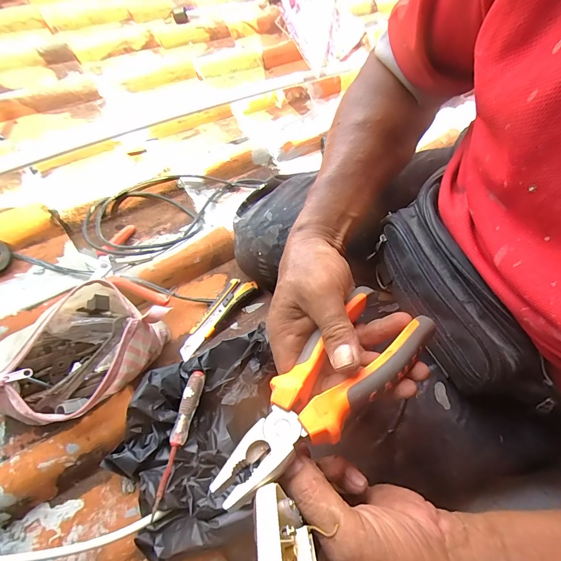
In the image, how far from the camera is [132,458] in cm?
37.5

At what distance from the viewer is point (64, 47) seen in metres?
0.801

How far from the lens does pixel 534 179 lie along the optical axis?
204mm

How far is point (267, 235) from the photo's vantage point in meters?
0.468

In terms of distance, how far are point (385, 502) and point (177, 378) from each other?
0.289m

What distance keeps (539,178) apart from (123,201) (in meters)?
0.597

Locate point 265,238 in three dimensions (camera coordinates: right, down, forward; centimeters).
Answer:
(-2.1, -6.0, 46.9)

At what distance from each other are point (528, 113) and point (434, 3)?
138 mm

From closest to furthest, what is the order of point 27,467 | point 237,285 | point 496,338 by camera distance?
point 496,338 < point 27,467 < point 237,285

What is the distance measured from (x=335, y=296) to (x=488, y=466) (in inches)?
9.92

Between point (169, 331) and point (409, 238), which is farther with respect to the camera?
point (169, 331)

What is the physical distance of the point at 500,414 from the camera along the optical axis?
12.61 inches

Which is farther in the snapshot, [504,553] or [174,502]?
[174,502]

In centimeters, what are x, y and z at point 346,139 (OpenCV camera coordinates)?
(6.6, -14.2, 33.0)

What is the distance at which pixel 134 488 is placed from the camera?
38.9 cm

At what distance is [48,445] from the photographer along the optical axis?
0.374 m

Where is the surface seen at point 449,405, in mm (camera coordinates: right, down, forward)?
(167, 123, 326)

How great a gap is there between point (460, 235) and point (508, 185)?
0.067 metres

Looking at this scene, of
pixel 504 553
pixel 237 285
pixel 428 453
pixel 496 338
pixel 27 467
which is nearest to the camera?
pixel 504 553

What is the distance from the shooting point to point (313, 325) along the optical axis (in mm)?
266

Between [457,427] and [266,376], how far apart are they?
0.675 ft

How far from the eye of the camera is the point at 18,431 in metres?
0.408

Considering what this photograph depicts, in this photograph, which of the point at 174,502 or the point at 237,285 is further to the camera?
the point at 237,285
